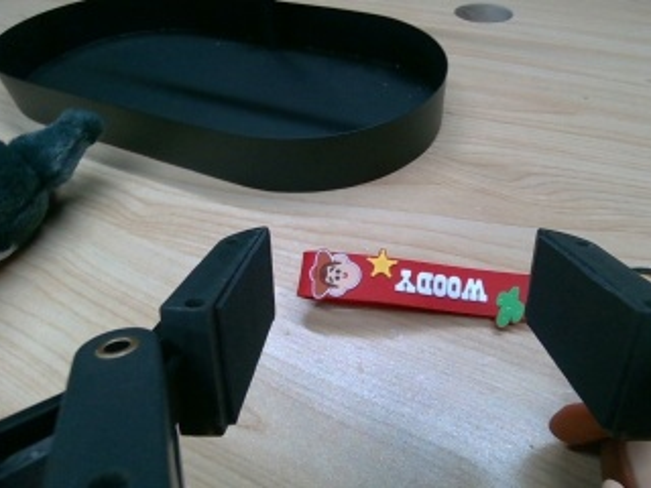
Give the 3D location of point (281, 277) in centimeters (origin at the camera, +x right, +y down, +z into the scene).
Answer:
(-1.7, 1.3, 17.8)

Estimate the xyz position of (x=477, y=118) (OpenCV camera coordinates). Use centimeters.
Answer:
(8.8, -7.3, 24.9)

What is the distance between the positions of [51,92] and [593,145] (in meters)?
0.290

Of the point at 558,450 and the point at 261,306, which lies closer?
the point at 261,306

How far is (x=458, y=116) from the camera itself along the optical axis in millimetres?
252

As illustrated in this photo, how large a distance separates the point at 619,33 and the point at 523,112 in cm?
16.0

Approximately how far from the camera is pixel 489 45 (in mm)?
321

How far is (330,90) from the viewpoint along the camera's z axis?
0.921 feet

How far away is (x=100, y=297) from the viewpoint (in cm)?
17.8

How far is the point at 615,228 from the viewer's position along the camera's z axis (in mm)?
180

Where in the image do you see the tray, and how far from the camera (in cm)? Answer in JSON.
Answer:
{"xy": [241, 153], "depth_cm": 20.5}

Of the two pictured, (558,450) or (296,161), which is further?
(296,161)

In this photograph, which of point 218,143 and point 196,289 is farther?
point 218,143

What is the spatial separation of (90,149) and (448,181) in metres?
0.195

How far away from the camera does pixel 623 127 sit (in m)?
0.233

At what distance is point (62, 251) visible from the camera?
0.653 feet

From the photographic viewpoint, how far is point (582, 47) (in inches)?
12.19

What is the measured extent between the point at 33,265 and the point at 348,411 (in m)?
0.147
